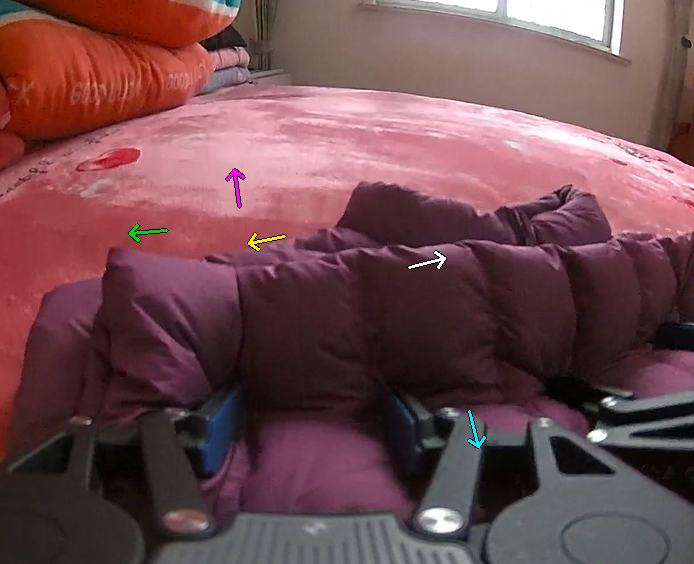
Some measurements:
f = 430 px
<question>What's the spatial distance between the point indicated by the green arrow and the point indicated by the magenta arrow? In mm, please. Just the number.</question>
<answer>152</answer>
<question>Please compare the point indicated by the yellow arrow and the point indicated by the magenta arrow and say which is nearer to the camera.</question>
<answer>point indicated by the yellow arrow</answer>
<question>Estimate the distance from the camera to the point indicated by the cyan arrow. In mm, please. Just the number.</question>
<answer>85</answer>
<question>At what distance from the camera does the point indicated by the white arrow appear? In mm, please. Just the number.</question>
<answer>150</answer>
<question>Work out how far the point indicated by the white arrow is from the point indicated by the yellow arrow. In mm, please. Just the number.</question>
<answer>181</answer>
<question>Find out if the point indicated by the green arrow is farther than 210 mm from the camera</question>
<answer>yes</answer>
